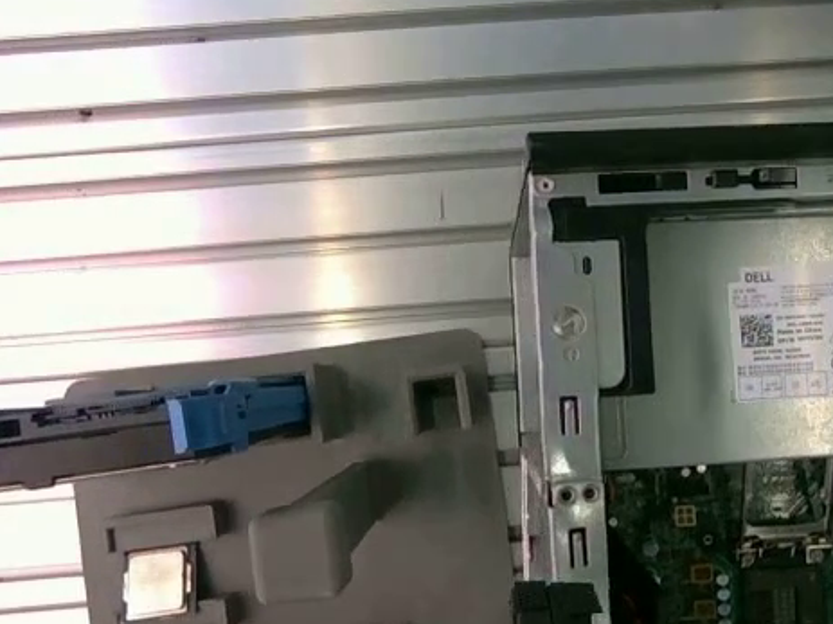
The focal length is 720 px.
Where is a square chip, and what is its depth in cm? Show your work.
Location: (785, 612)
Edges: (743, 609), (824, 609)
Span in the image = 824 - 743 = 81 px
Physical span ≈ 4.1 cm
Distance = focal length · physical span / span in the image = 720 · 4.1 / 81 = 36.4 cm
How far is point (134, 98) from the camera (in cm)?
38.2
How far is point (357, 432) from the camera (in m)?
0.368
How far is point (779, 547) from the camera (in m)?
0.357
